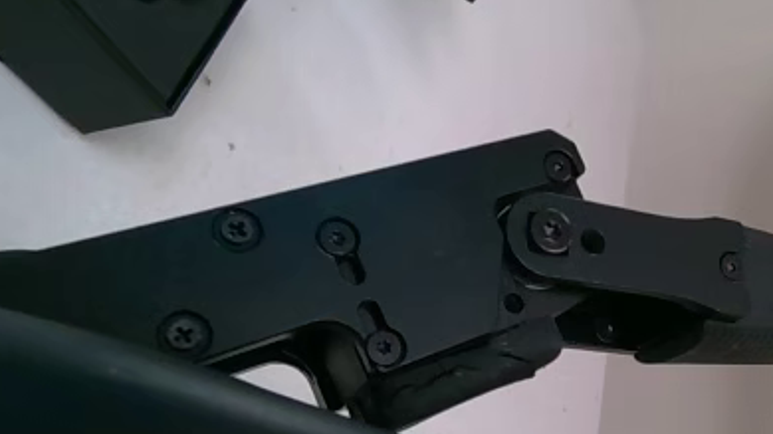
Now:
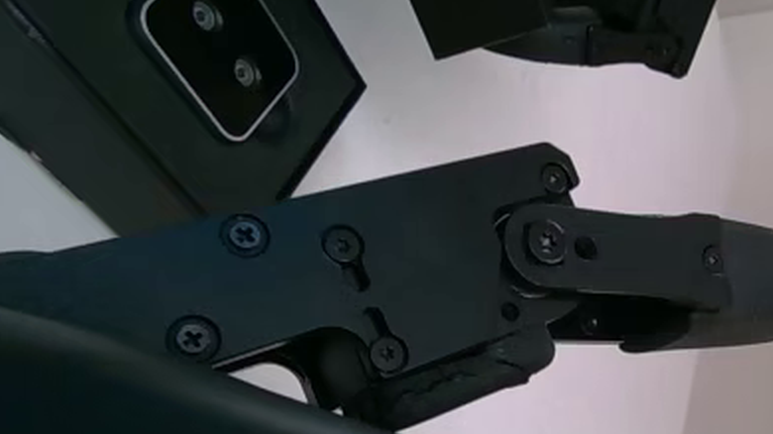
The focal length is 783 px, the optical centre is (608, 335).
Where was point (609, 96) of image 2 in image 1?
[511, 3]
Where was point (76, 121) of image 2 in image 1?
out of view
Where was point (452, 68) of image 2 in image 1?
out of view
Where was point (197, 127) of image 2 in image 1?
out of view
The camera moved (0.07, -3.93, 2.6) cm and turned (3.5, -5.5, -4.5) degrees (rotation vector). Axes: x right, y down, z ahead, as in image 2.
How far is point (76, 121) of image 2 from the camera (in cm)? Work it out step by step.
In image 1: out of view, so can't triangulate
Depth ≈ 18.7 cm
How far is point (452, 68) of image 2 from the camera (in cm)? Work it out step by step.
In image 1: out of view, so can't triangulate
Depth ≈ 38.5 cm
